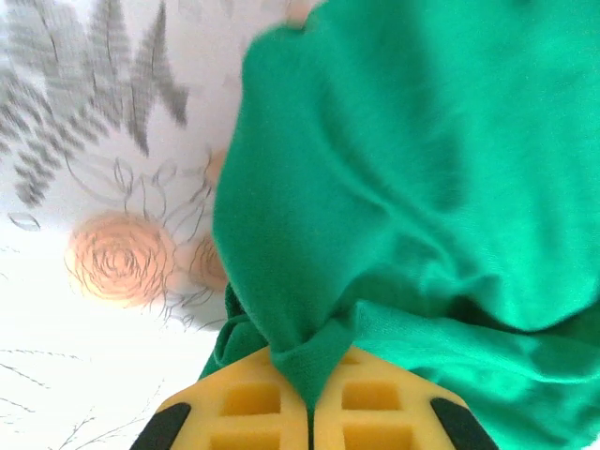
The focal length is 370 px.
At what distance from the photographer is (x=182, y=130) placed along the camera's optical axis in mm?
152

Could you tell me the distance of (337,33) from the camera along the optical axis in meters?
0.155

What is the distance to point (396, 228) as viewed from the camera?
0.155 metres

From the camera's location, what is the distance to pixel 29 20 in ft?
0.431

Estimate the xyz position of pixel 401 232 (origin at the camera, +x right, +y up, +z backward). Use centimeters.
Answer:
(4.2, -0.3, -15.7)

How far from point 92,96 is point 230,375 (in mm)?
123

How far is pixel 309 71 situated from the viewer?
0.149 m

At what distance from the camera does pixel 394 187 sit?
0.156 metres

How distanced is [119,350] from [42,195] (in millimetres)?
67

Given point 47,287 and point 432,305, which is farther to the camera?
point 432,305

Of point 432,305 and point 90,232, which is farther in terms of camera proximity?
point 432,305

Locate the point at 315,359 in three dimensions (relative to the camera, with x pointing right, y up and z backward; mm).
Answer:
(3, -29, -79)

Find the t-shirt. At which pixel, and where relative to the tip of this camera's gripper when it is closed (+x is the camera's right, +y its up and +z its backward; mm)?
[394,169], offset (37, 59, -63)

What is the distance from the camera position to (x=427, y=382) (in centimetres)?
6.9

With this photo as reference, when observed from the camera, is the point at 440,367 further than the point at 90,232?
Yes

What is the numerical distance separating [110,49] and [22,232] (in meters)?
0.077

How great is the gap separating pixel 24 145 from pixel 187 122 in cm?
5.9

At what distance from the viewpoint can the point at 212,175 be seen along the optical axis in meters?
0.157
